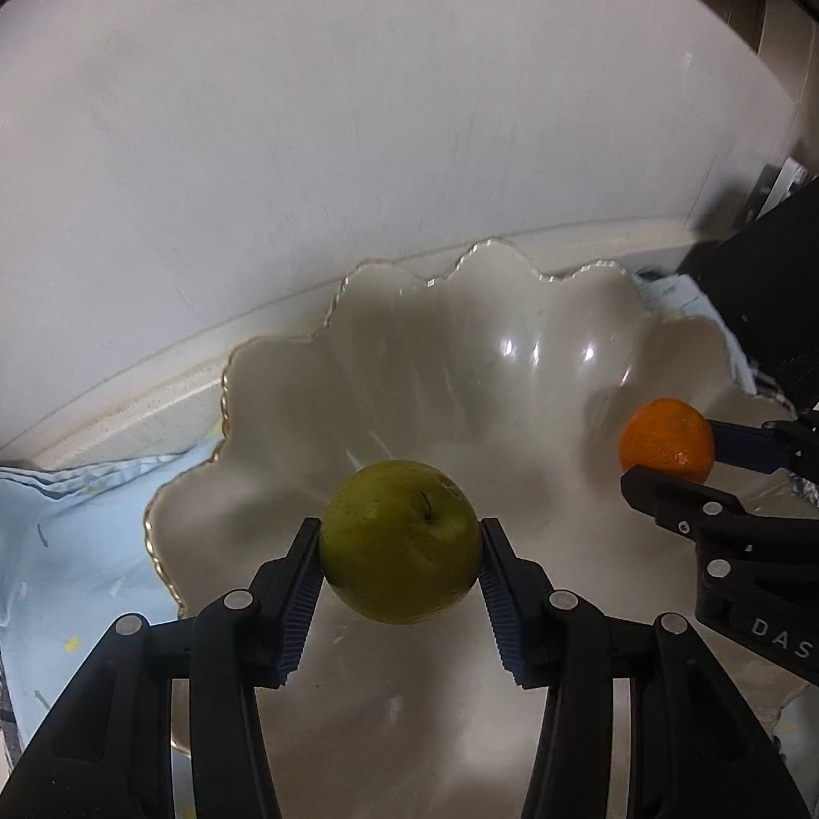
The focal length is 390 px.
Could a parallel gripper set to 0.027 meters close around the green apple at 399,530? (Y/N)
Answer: N
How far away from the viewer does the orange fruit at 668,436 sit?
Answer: 4.9 inches
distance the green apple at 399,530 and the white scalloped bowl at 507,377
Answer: 4.6 inches
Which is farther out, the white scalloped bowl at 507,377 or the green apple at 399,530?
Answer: the white scalloped bowl
